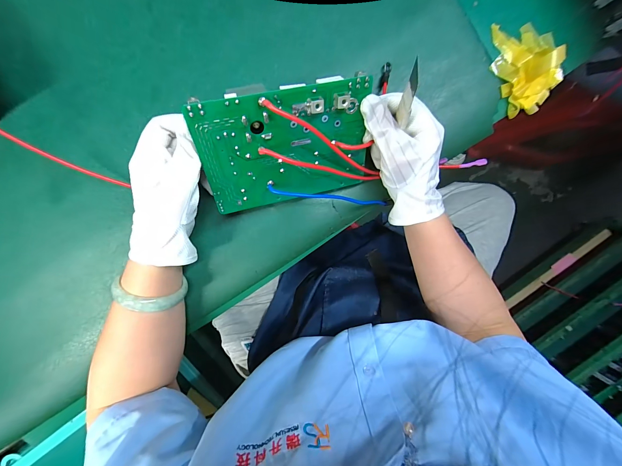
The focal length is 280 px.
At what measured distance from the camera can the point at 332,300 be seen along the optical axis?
1.383 feet

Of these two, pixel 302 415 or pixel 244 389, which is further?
pixel 244 389

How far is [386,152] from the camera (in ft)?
0.85

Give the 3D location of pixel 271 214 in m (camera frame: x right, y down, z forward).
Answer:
(-0.047, -0.022, 0.330)

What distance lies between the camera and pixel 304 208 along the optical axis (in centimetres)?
33.3

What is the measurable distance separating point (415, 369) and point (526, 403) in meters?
0.09

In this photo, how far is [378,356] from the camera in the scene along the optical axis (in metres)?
0.30

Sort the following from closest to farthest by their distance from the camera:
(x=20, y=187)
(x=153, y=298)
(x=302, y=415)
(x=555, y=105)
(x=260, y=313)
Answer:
(x=302, y=415) < (x=153, y=298) < (x=20, y=187) < (x=260, y=313) < (x=555, y=105)

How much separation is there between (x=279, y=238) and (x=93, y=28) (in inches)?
11.70

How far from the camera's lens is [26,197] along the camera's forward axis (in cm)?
30.7

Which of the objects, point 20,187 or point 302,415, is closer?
point 302,415

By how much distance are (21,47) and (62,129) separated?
0.09 m

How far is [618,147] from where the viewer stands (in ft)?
2.56

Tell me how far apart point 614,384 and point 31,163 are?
1.15 meters

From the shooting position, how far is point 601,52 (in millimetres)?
537

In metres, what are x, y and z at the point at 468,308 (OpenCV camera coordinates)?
(0.185, 0.088, 0.322)

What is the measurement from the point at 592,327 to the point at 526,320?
0.16 metres

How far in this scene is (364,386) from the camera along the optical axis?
10.90 inches

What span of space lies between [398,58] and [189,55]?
23.6 cm

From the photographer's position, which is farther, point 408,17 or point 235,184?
point 408,17

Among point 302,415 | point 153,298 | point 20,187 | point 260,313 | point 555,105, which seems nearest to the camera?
point 302,415

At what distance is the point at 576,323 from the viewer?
76.1cm

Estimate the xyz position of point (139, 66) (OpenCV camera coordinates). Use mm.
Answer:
(-188, -183, 303)
